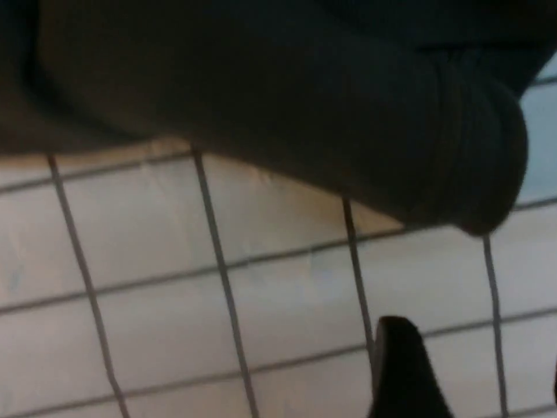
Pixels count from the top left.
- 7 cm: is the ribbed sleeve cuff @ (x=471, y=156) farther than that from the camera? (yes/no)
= yes
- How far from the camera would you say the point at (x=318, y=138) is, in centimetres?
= 14.4
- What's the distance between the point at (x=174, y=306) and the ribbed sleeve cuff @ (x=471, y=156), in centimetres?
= 11.3
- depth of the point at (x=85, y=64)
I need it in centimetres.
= 14.2
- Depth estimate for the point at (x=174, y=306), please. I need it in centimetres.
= 18.9
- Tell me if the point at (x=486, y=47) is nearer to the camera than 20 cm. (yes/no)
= yes
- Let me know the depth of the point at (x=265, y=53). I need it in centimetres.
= 13.8
